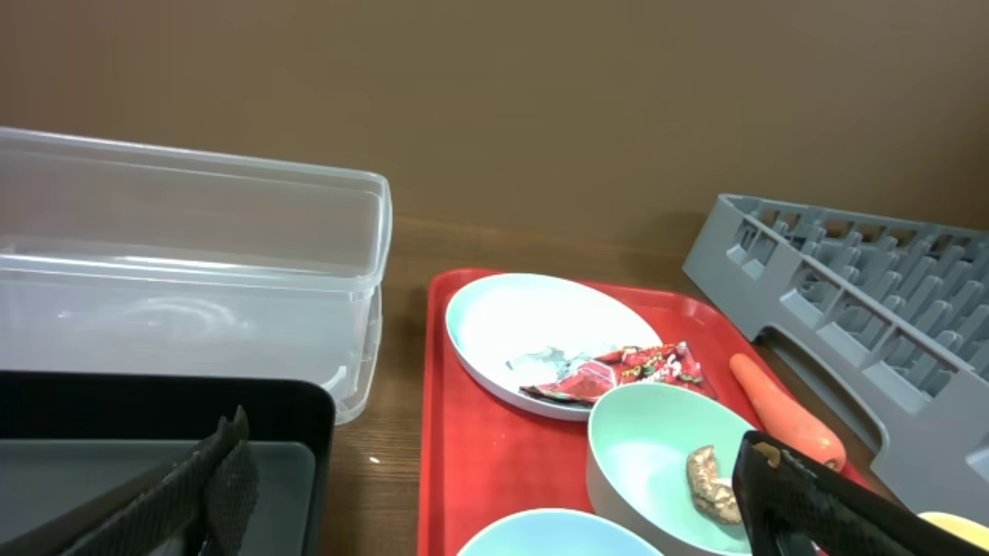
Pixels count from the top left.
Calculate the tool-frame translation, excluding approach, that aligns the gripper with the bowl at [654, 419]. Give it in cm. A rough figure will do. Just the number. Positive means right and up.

11, -16

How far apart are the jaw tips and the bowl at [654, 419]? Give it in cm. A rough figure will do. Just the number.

27

